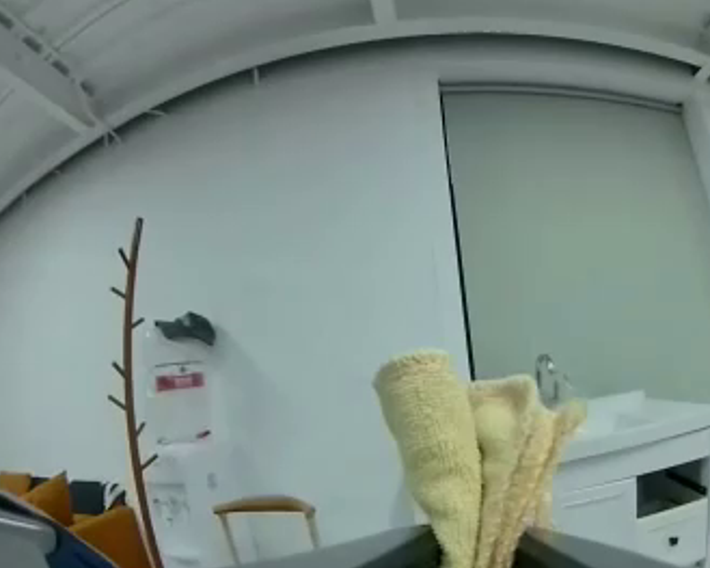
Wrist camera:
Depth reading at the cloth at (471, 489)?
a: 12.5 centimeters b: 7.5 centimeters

b

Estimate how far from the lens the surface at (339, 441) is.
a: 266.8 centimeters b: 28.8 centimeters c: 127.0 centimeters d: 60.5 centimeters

c

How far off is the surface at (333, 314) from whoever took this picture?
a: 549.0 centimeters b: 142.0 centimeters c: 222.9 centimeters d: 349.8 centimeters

b

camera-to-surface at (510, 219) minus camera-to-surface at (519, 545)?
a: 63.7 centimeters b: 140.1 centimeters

b

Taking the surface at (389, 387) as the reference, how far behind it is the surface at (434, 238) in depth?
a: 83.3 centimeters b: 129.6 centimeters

b

